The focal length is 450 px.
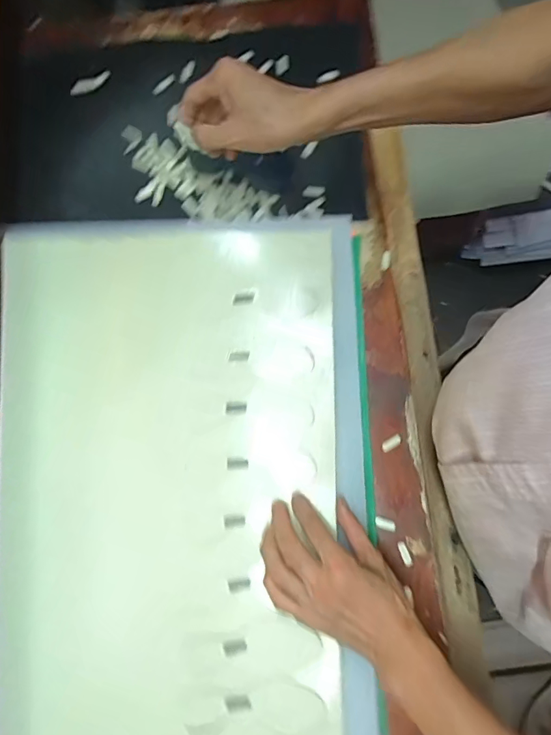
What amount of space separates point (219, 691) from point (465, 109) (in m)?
0.574

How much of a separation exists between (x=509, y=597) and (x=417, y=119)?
0.434 metres

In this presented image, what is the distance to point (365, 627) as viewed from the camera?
38.6 cm

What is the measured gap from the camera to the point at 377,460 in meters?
0.502

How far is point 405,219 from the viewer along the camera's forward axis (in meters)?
0.543

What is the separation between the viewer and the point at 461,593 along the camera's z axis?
1.491ft

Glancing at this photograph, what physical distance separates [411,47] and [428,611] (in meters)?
1.900

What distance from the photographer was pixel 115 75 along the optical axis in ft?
2.038

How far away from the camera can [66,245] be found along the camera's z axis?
0.497m

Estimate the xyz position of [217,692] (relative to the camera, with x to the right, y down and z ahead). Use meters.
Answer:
(-0.055, 0.306, 0.427)

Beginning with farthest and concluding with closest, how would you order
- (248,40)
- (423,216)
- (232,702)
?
(423,216)
(248,40)
(232,702)

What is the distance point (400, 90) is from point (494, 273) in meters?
1.237

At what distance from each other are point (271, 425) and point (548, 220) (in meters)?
1.279

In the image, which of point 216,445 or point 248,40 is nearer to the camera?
point 216,445

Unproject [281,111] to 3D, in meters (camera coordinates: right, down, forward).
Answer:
(0.006, -0.230, 0.408)

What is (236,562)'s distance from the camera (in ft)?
1.478

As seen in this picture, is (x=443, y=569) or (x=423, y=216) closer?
(x=443, y=569)

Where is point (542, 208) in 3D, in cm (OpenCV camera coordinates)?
(78.5, -46.9, 133.7)

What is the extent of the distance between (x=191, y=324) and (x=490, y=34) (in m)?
0.368

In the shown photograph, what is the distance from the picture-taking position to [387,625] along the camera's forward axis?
385 millimetres

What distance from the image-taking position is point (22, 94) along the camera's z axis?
627 mm

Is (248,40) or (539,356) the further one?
(248,40)

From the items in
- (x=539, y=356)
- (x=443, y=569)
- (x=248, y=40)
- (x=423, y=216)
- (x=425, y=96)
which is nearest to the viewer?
(x=539, y=356)
